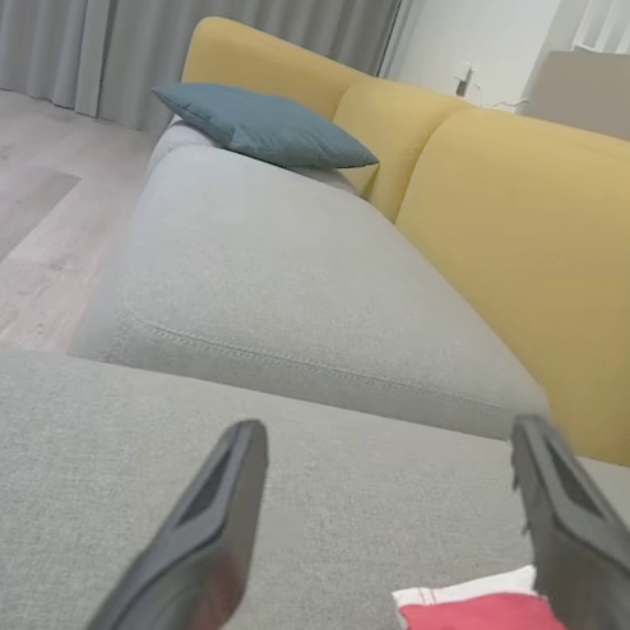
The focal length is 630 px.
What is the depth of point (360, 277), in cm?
85.9
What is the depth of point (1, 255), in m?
1.385
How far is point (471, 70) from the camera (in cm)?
226.3
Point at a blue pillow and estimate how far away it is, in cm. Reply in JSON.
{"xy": [258, 124], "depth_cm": 159.9}
